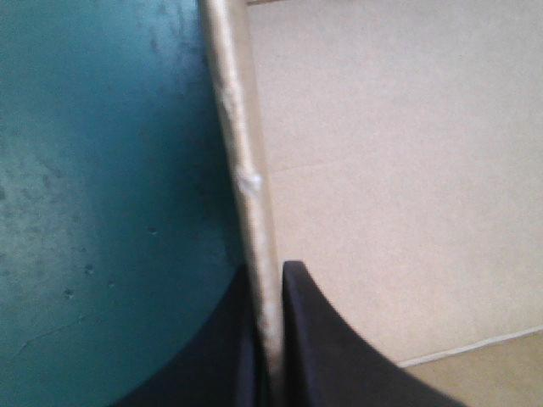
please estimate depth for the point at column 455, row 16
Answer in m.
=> I'd estimate 0.167 metres.
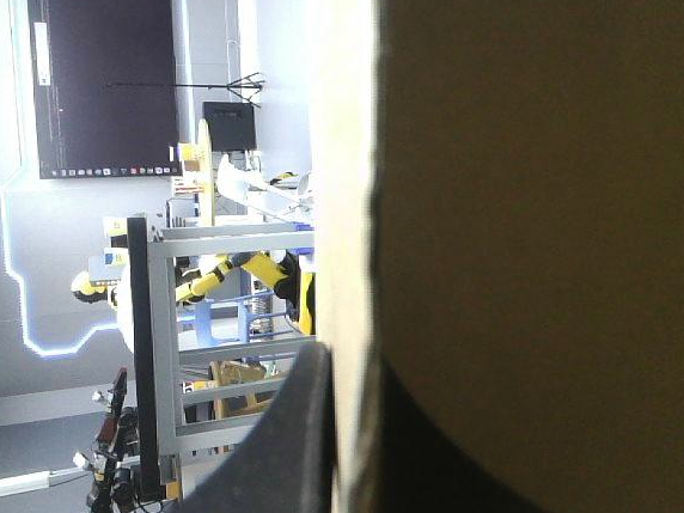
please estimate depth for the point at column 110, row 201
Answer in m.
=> I'd estimate 5.258 metres.
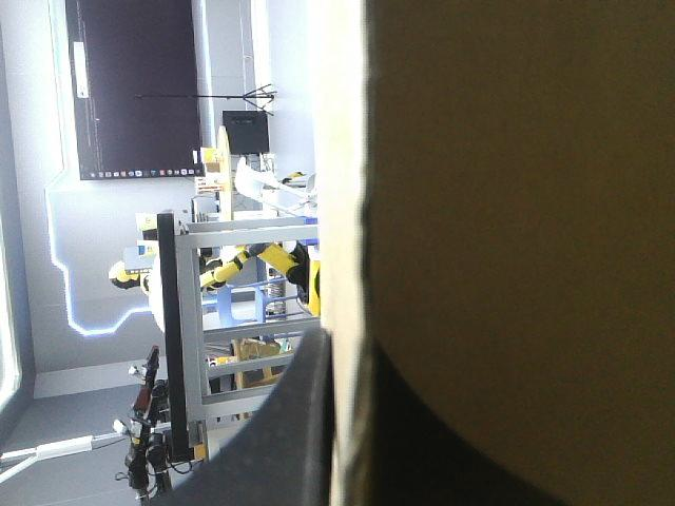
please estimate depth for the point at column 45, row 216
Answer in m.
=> I'd estimate 5.186 metres.
